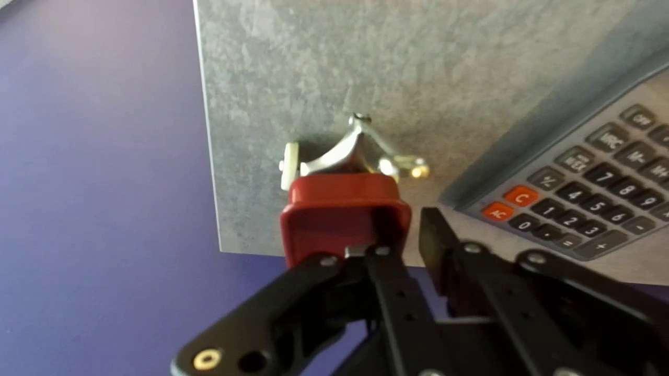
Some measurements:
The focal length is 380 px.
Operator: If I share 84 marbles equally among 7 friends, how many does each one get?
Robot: Each friend gets 12 marbles.
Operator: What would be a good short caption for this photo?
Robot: A black gripper reaches a small red object beside a calculator.
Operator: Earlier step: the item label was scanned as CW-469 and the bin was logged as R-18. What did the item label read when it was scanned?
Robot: The item label read CW-469.
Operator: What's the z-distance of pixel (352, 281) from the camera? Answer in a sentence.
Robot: By my estimate, pixel (352, 281) is 12.0 centimeters from the camera.
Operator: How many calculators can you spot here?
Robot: There is one calculator.
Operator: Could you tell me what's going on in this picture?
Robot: A black robotic gripper is at a small red tray-like object with metal and pale parts attached, above a mottled grey panel on a purple-blue surface, with a calculator off to the right.
